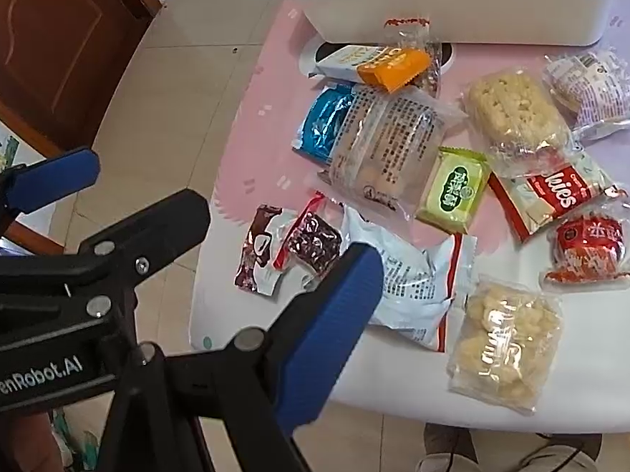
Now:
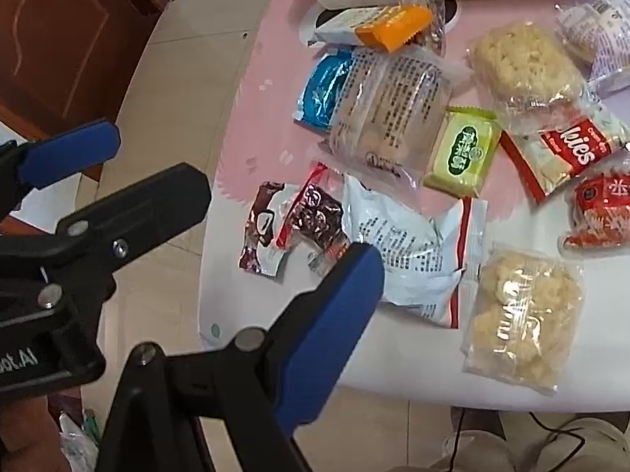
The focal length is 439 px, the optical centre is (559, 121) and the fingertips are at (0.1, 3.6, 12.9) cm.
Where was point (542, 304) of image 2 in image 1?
[523, 332]
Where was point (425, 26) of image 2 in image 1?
[423, 70]
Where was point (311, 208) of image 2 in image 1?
[309, 234]
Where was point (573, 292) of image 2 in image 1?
[552, 322]
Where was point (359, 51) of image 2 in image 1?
[360, 88]
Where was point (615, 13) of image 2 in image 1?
[600, 68]
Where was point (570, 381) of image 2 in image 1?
[547, 403]
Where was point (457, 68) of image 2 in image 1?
[450, 110]
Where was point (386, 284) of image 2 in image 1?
[381, 307]
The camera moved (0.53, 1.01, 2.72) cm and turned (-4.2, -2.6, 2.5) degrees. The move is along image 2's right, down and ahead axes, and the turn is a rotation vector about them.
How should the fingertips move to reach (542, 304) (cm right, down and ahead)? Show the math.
Same point in image 1: (523, 332)
Lens distortion: noticeable, but triangulation still works here
Corrected for the turn = (523, 332) rotated by (4.2, 2.6, -2.5) degrees = (552, 294)
Shift in x = 552 - 542 = 10 px
Pixels from centre = 552 - 559 = -7 px
Depth = (focal length × move right - pixels from centre × move ahead) / shift = (439 × 0.53 - (-7) × 2.72) / 10 = (232.67 - (-19.04)) / 10 = 251.71 / 10 = 25.2 cm
Right of the camera ≈ -1.1 cm
Down from the camera ≈ 11.2 cm
From the fingertips = (right, down, depth) - fingertips = (-1.1, 11.2, 25.2) - (0.1, 3.6, 12.9) = (-1.2, 7.6, 12.3) cm
Would the fingertips close on that exact spot? no
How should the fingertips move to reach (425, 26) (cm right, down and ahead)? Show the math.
Same point in image 1: (423, 70)
Lens distortion: too large to triangulate
Estimated depth ≈ 32.3 cm
Right of the camera ≈ -10.4 cm
Down from the camera ≈ -7.3 cm
From the fingertips = (right, down, depth) - fingertips = (-10.4, -7.3, 32.3) - (0.1, 3.6, 12.9) = (-10.5, -10.9, 19.4) cm
Would the fingertips close on that exact spot? no
